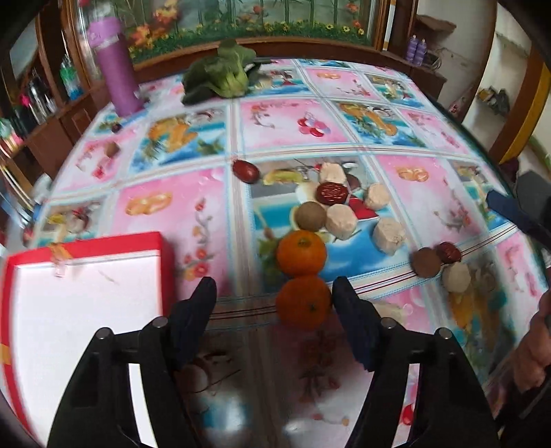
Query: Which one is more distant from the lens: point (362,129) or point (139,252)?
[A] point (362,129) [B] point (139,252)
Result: A
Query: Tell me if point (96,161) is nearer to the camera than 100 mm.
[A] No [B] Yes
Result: A
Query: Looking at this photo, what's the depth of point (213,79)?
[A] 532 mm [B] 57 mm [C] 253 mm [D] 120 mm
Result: C
